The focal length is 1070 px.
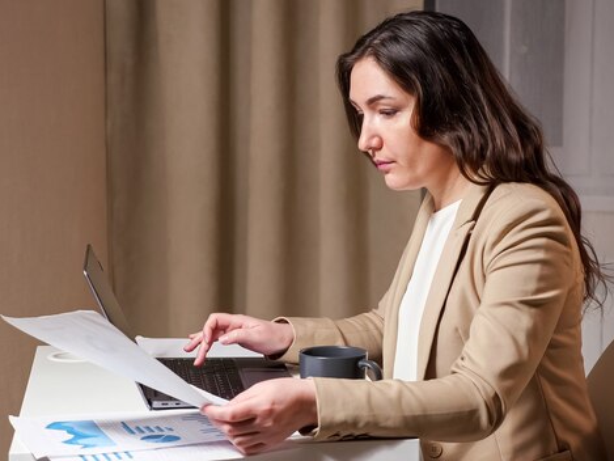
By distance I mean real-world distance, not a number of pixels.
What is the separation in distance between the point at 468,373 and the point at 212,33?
1.77 metres

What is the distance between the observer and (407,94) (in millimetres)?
1594

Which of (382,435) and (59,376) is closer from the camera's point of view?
(382,435)

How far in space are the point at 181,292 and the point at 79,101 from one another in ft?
1.93

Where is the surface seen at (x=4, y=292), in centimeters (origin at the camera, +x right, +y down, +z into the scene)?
(-66, 14, 237)

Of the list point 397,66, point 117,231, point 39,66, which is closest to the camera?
point 397,66

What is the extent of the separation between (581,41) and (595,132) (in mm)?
242

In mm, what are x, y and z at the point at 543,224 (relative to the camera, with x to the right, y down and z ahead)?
(322, -8, 1446)

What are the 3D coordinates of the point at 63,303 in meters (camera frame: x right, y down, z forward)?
(-0.61, 0.18, 2.70)

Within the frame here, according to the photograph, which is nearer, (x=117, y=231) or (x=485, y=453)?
(x=485, y=453)

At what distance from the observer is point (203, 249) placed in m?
2.95

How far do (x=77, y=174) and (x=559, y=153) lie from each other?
1.27 m

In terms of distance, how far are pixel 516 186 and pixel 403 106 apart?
209 millimetres

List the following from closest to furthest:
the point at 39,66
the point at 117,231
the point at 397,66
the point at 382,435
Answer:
the point at 382,435
the point at 397,66
the point at 39,66
the point at 117,231

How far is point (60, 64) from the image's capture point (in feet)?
8.84

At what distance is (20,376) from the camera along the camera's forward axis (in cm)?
248

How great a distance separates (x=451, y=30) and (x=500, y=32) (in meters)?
1.31

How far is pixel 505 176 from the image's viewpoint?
1564 millimetres

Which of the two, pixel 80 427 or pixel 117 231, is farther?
pixel 117 231

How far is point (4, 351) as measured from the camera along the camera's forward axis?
2379 mm

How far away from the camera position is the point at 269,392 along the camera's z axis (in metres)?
1.24

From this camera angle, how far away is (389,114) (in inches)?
63.8

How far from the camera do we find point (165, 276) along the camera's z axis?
304cm
